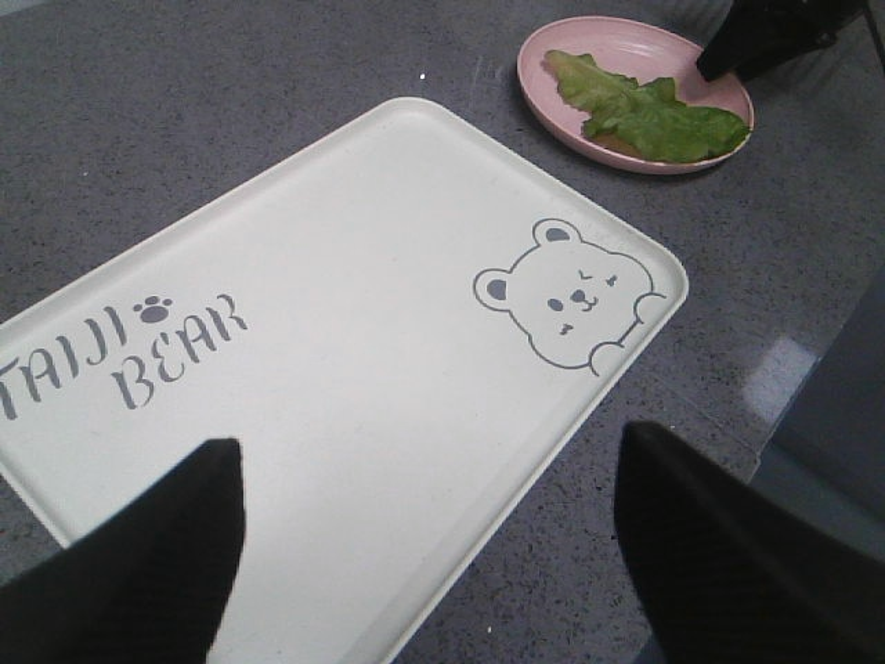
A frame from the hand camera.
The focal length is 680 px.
**Exercise: find the lateral displacement from the fingertips to the tray located at (374,314). I need it in centimetres. Digits only. Count left as positive.**
+2.8

**Please estimate how far the tray located at (374,314) lies ahead of the gripper tips along its pointing axis. I need it in centimetres. Digits only.**
28.7

